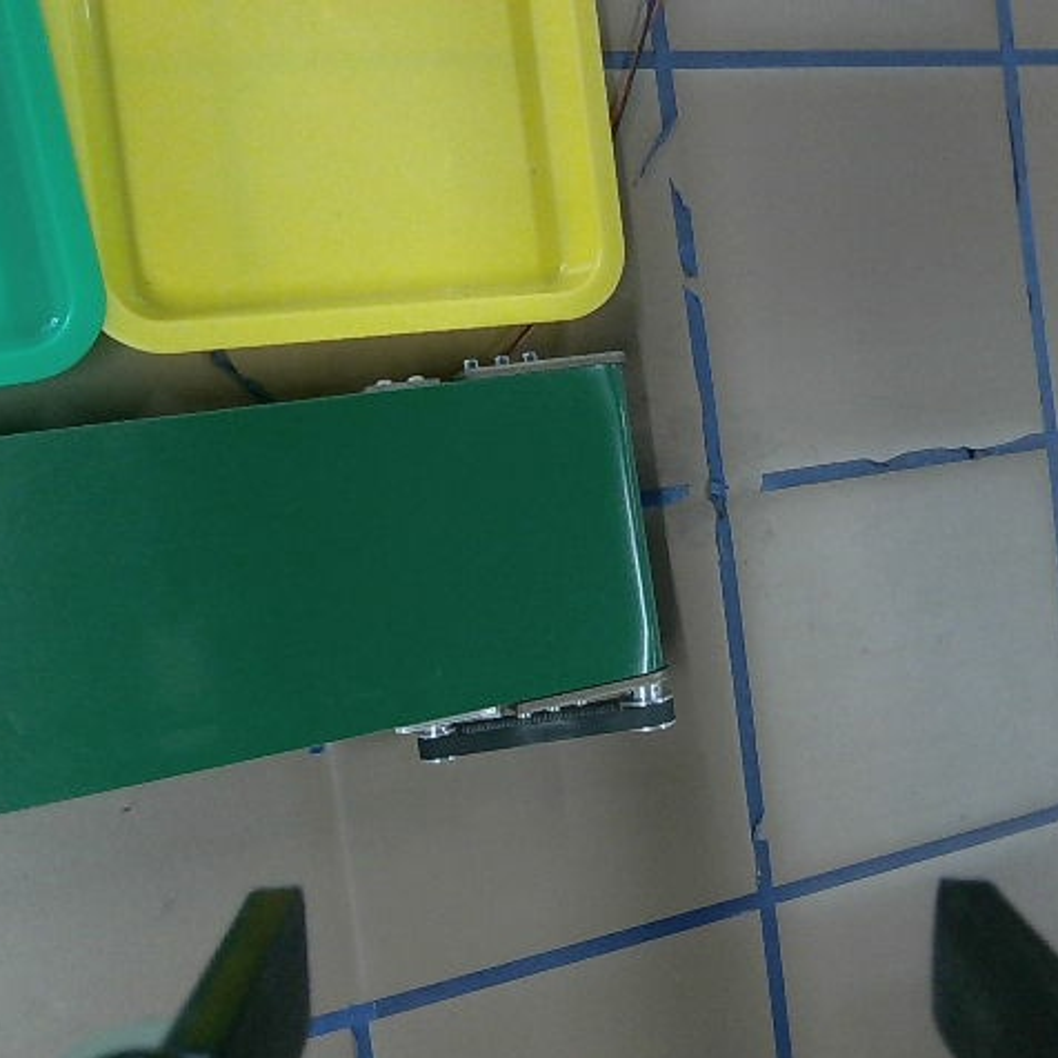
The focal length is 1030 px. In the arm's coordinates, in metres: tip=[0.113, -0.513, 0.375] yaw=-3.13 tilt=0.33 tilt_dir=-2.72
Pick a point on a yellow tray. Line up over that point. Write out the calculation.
Yellow tray: at (307, 167)
Spot straight below the gripper: (362, 693)
Gap right in the image ≈ -0.017 m
Gap up in the image ≈ 0.253 m
Image right, in the arm's axes = (cos(yaw), sin(yaw)) = (cos(-3.13), sin(-3.13)) = (-1.000, -0.012)
Image up, in the arm's axes = (-sin(yaw), cos(yaw)) = (0.012, -1.000)
Move = gap right × image right + gap up × image up = -0.017 × (-1.000, -0.012) + 0.253 × (0.012, -1.000) = (0.020, -0.253) m
Target = tip + move = (0.113, -0.513) + (0.020, -0.253) = (0.133, -0.766) m
Length of the move = √(0.020² + (-0.253)²) = 0.254 m
Lined up already (within 0.02 m)? 0.254 ≥ 0.02, so no
